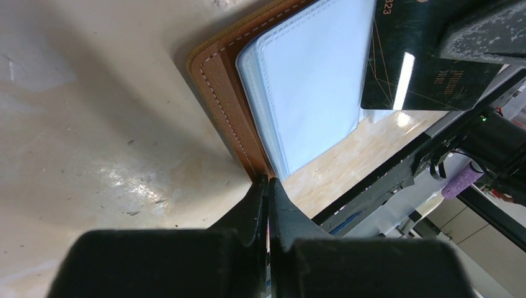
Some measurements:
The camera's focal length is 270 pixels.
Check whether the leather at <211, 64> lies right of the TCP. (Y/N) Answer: N.
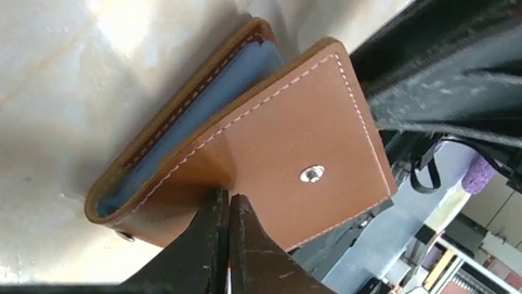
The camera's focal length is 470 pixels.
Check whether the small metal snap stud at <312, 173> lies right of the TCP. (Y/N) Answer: Y.
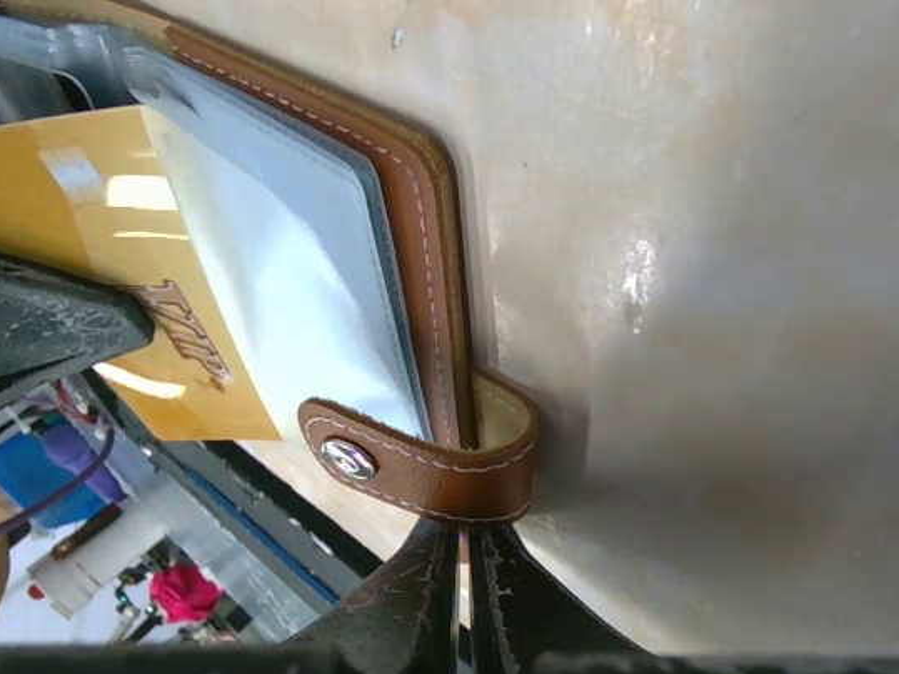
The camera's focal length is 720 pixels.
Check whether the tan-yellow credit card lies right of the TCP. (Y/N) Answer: N.
